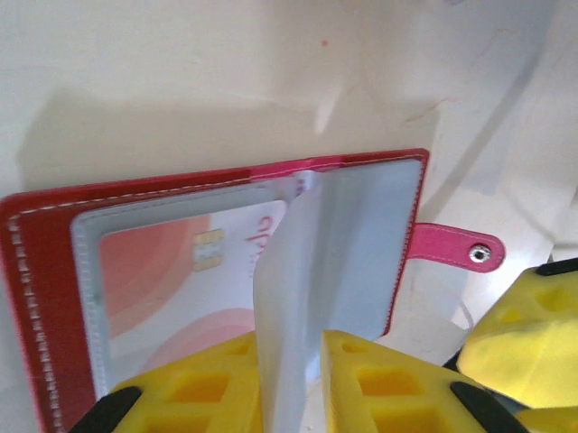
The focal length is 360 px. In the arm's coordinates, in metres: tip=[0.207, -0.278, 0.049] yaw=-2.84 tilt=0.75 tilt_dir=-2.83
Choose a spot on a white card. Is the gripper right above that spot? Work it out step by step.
White card: pixel (171, 271)
Going straight down, the gripper lands at: (240, 304)
Offset right in the picture ~ -0.018 m
Offset up in the picture ~ 0.021 m
Picture right, in the arm's axes = (cos(yaw), sin(yaw)) = (cos(-2.84), sin(-2.84)) = (-0.955, -0.297)
Picture up, in the arm's axes = (-sin(yaw), cos(yaw)) = (0.297, -0.955)
Move = offset right * picture right + offset up * picture up = -0.018 * (-0.955, -0.297) + 0.021 * (0.297, -0.955) = (0.023, -0.015) m
New position = tip + move = (0.207, -0.278) + (0.023, -0.015) = (0.230, -0.293) m
Distance to move = sqrt(0.023**2 + (-0.015)**2) = 0.027 m
Lined up (within 0.02 m)? 0.027 >= 0.02, so no
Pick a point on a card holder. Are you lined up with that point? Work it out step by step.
Card holder: pixel (37, 271)
Going straight down, the gripper lands at: (240, 304)
Offset right in the picture ~ -0.045 m
Offset up in the picture ~ 0.032 m
Picture right, in the arm's axes = (cos(yaw), sin(yaw)) = (cos(-2.84), sin(-2.84)) = (-0.955, -0.297)
Picture up, in the arm's axes = (-sin(yaw), cos(yaw)) = (0.297, -0.955)
Move = offset right * picture right + offset up * picture up = -0.045 * (-0.955, -0.297) + 0.032 * (0.297, -0.955) = (0.052, -0.017) m
New position = tip + move = (0.207, -0.278) + (0.052, -0.017) = (0.259, -0.295) m
Distance to move = sqrt(0.052**2 + (-0.017)**2) = 0.055 m
Lined up (within 0.02 m)? 0.055 >= 0.02, so no
